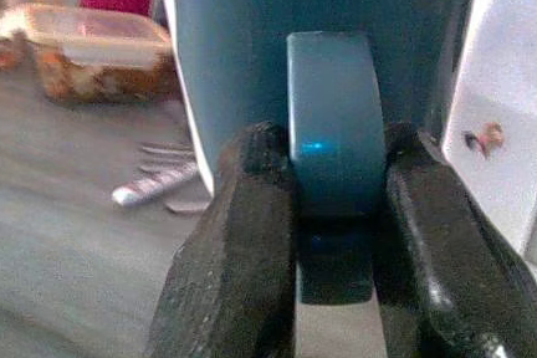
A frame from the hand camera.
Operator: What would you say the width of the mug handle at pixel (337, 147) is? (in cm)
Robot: Approximately 1.5 centimetres
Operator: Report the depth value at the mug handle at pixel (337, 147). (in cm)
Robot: Approximately 7.7 centimetres
